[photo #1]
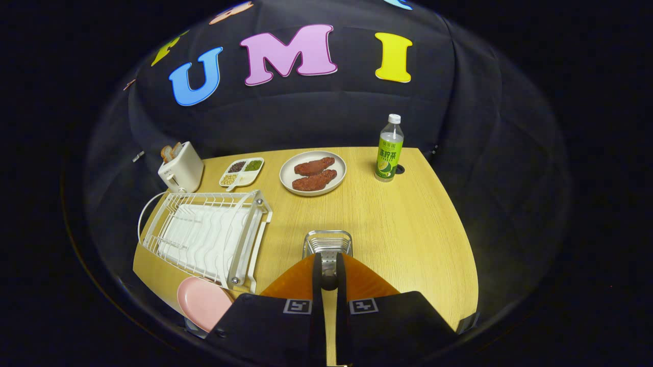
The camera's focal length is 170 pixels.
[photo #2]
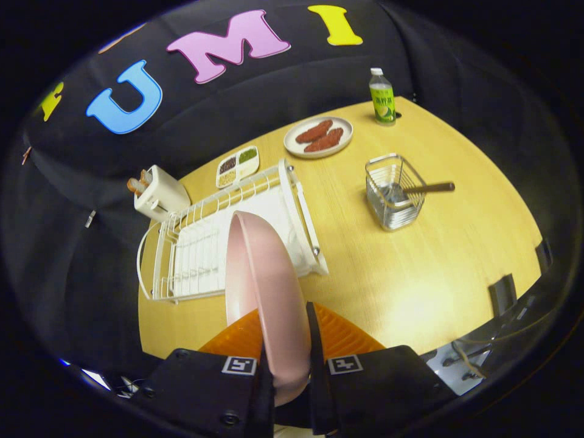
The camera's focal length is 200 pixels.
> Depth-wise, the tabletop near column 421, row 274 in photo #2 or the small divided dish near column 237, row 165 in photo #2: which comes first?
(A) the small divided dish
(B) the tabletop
(B)
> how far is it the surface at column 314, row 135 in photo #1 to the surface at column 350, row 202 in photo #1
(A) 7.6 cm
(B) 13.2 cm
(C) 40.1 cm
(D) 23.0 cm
(C)
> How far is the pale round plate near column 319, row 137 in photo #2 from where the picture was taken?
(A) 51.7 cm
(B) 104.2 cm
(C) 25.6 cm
(A)
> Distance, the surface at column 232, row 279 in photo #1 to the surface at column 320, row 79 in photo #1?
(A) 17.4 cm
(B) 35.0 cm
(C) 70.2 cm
(C)
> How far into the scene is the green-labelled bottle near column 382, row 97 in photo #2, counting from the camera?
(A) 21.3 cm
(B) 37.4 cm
(B)
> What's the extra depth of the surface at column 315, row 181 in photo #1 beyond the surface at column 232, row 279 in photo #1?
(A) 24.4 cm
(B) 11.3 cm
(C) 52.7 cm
(A)
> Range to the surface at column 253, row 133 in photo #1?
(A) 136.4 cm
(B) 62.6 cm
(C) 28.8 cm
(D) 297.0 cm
(B)
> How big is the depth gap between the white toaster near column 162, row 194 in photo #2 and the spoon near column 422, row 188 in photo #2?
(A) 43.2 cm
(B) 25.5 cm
(B)
